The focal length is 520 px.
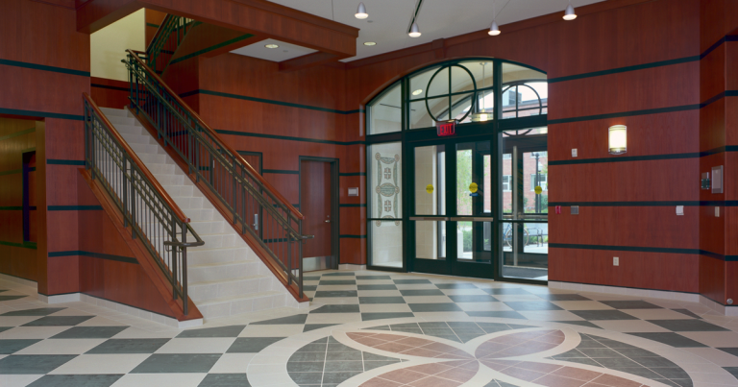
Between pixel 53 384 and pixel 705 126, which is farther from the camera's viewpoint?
pixel 705 126

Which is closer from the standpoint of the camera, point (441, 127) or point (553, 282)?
point (553, 282)

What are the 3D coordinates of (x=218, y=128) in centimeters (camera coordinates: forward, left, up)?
(798, 232, 101)

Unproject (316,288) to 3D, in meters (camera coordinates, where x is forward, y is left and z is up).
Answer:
(7.36, 0.74, -1.35)

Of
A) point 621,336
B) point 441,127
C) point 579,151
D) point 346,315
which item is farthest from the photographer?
point 441,127

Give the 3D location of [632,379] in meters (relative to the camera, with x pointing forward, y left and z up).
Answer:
(3.54, -1.80, -1.27)

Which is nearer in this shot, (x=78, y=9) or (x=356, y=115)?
(x=78, y=9)

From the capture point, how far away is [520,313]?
5.65m

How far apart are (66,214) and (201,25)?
11.0ft

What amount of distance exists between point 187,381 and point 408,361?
1610mm

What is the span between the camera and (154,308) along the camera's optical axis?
17.2 ft

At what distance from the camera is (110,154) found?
6020mm

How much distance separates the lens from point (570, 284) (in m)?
7.12

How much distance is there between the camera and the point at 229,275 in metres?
6.09

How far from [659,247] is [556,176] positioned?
156 cm

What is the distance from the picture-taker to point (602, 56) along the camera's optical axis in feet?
22.5

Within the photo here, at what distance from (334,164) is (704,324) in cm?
628

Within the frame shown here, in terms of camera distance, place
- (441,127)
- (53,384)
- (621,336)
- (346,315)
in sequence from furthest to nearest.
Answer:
(441,127)
(346,315)
(621,336)
(53,384)

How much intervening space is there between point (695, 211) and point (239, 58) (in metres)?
6.76

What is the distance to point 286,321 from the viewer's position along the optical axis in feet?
17.6

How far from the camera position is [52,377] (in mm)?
3643

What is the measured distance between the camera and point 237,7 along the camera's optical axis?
6211 mm

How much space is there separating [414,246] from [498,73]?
3221 millimetres
